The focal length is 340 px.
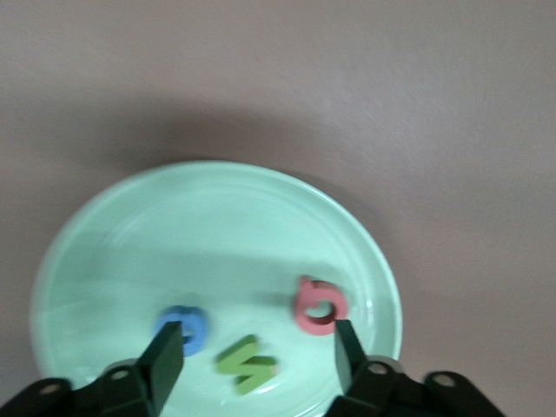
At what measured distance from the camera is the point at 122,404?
89mm

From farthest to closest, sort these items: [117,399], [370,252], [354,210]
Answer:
[354,210] → [370,252] → [117,399]

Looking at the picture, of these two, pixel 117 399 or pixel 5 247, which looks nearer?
pixel 117 399

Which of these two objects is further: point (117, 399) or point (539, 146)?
point (539, 146)

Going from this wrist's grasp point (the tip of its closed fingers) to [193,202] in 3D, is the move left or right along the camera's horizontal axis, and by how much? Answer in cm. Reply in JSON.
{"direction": "left", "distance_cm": 3.6}

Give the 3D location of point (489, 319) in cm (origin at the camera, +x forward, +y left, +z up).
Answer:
(21.0, -13.2, -6.9)

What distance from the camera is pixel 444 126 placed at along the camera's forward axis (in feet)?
0.597

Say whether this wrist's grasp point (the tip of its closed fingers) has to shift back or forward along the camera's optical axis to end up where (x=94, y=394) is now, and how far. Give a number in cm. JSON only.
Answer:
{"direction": "back", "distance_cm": 5.8}

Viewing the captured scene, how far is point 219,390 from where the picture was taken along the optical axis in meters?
0.215

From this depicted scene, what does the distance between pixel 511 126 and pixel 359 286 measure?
121 millimetres

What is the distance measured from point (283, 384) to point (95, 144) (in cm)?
18.3

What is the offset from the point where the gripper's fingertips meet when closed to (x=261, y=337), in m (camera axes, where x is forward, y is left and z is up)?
(0.043, 0.000, -0.019)

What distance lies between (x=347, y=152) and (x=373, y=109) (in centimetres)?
2.6

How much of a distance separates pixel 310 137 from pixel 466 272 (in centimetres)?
12.5

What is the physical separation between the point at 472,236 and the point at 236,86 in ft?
0.523

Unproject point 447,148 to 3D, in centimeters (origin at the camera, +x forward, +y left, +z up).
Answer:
(18.5, -9.3, 3.4)

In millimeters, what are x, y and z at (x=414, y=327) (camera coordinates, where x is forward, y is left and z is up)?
(211, -85, -75)

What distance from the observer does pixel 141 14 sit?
0.550 feet

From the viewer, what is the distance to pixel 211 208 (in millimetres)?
185

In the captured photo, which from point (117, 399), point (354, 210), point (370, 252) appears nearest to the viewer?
point (117, 399)

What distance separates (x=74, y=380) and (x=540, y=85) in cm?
30.6

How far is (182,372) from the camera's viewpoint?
0.212 meters

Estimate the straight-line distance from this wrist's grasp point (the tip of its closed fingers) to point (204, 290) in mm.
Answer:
50

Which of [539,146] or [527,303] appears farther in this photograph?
[527,303]

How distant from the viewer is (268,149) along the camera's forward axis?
0.184 metres

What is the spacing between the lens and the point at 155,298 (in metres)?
0.199

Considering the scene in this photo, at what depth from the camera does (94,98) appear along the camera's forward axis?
177 millimetres
